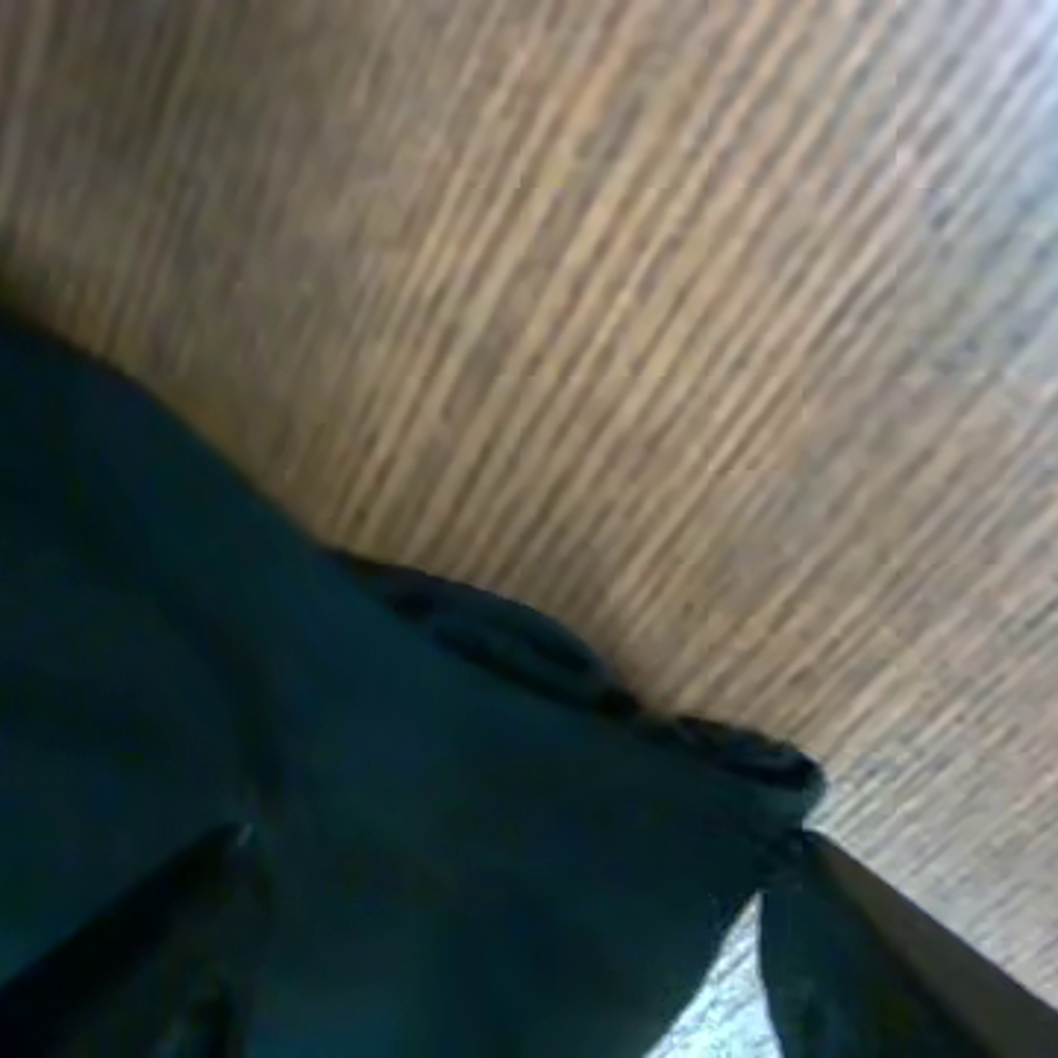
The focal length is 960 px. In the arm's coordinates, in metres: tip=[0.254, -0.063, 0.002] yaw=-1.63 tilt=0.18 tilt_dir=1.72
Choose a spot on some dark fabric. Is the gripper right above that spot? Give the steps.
Dark fabric: at (80, 774)
Where the gripper would land: (528, 797)
Error right in the picture ≈ -0.055 m
Error up in the picture ≈ -0.005 m (as if seen from straight overhead; perspective puts the point's pixel above the landing spot)
Picture right, in the arm's axes = (cos(yaw), sin(yaw)) = (cos(-1.63), sin(-1.63)) = (-0.059, -0.998)
Picture up, in the arm's axes = (-sin(yaw), cos(yaw)) = (0.998, -0.059)
Move = error right × picture right + error up × picture up = -0.055 × (-0.059, -0.998) + (-0.005) × (0.998, -0.059) = (-0.002, 0.055) m
Goal = tip + move = (0.254, -0.063) + (-0.002, 0.055) = (0.252, -0.008) m
Distance to move = √((-0.002)² + 0.055²) = 0.055 m
Lined up (within 0.02 m)? 0.055 ≥ 0.02, so no
